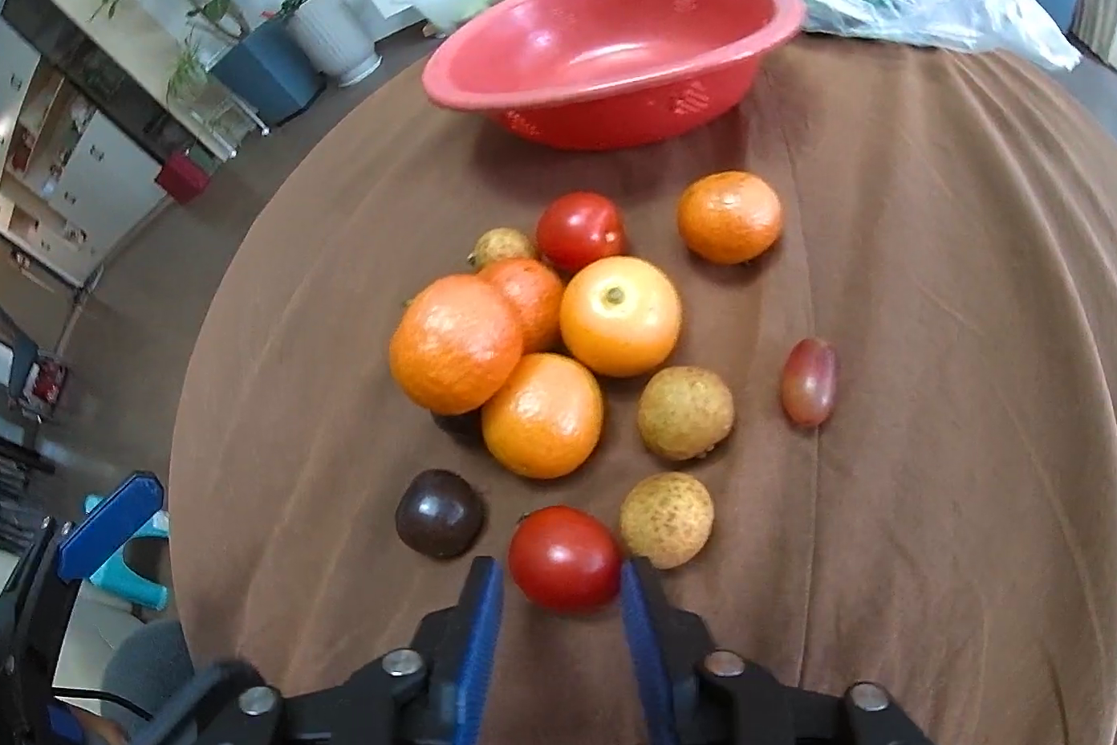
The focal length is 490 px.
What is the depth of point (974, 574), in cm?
10.8
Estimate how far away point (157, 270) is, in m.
1.806
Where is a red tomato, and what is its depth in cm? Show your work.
Pixel: (562, 557)
Edge pixels: (564, 506), (564, 612)
Span in pixels = 612 - 506 = 106 px
True span: about 3.0 cm
Distance from the camera = focal length * true span / span in pixels = 490 * 3.0 / 106 = 13.9 cm
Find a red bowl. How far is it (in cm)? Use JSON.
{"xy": [629, 54], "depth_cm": 23.4}
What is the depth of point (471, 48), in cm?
21.5
